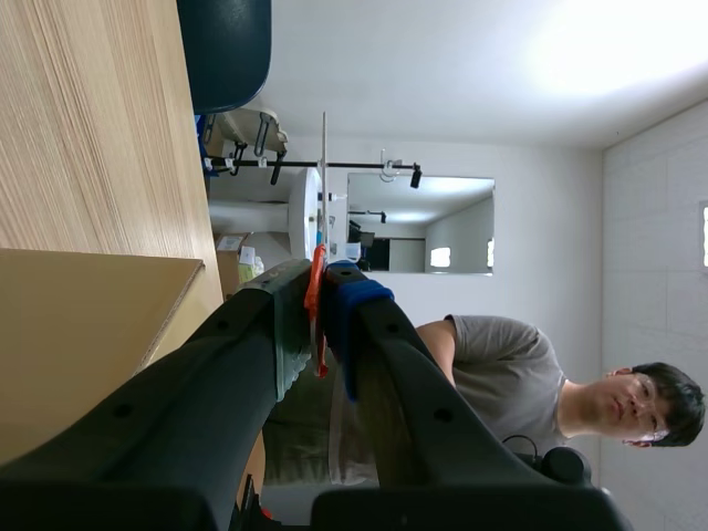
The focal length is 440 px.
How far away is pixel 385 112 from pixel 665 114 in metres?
1.331

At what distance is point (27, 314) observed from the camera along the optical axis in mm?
166

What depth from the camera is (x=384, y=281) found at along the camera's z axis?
8.362 ft

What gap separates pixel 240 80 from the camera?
0.515 metres

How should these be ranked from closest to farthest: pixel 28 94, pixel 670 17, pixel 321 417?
pixel 28 94 < pixel 321 417 < pixel 670 17

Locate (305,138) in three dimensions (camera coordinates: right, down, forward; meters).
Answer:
(-0.315, -0.711, 2.480)

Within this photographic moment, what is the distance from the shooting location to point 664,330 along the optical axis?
2.062 metres

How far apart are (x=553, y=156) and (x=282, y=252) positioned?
5.483ft

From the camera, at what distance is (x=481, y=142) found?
2.499 meters

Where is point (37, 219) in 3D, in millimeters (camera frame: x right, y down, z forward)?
(-180, -24, 238)

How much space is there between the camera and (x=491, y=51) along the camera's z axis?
1.557 m

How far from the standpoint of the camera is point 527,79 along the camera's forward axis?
1.754m

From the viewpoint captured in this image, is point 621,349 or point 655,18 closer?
point 655,18

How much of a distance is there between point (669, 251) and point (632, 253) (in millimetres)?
251

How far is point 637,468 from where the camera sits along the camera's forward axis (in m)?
2.220

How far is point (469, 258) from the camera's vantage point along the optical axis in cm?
269.9

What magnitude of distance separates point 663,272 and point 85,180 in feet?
8.008

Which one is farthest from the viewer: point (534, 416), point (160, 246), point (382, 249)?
point (382, 249)

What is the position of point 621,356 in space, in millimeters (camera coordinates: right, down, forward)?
(1430, 516, 2352)

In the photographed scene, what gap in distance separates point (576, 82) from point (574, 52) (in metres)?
0.253

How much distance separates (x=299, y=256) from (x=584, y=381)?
5.967 ft

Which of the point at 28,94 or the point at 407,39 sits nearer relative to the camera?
the point at 28,94
